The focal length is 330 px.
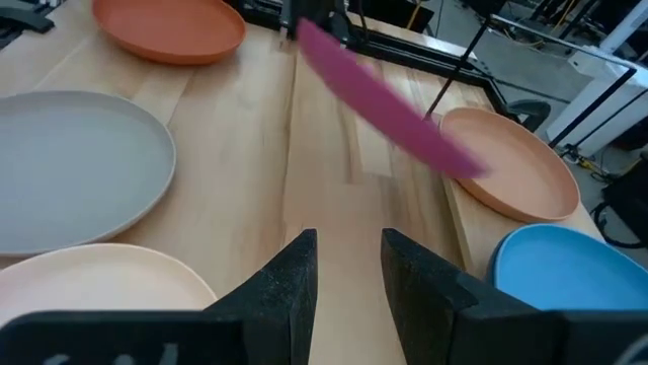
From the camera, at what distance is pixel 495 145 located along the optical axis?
1.473ft

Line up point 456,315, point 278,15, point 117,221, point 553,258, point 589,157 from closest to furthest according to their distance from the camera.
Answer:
point 456,315, point 117,221, point 553,258, point 278,15, point 589,157

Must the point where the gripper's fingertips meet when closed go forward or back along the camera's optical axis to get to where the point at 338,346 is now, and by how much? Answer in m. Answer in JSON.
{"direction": "forward", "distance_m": 0.154}

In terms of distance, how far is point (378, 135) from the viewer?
0.46 m

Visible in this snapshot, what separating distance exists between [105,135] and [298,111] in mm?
225

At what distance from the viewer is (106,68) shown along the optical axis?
39.1cm

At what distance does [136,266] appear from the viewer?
24.9 centimetres

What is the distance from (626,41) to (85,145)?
15.343ft

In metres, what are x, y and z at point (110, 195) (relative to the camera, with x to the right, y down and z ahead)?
(-0.187, 0.010, 0.288)

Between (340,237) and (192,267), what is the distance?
0.463 feet

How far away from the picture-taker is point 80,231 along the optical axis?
0.852 ft

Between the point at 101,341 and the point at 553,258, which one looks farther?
the point at 553,258

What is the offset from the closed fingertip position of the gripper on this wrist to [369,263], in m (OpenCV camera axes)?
(0.036, 0.059, 0.214)

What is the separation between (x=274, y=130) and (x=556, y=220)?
338mm

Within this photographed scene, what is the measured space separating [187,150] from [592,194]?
254.5 cm

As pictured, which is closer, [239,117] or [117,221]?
[117,221]

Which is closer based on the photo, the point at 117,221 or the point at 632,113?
the point at 117,221

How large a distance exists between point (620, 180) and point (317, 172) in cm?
241.0

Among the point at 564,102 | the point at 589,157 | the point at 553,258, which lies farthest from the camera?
the point at 564,102

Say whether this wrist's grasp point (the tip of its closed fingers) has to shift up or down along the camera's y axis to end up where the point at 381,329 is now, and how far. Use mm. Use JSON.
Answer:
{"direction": "down", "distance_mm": 107}

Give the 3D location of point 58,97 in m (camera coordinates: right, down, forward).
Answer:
(-0.268, -0.087, 0.330)

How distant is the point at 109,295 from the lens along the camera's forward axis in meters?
0.23

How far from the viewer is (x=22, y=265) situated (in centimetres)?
22.4

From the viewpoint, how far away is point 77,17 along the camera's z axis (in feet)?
1.44

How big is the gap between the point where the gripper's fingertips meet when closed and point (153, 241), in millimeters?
227

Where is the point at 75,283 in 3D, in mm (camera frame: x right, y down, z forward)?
(-177, 71, 232)

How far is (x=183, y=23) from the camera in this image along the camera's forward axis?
486 millimetres
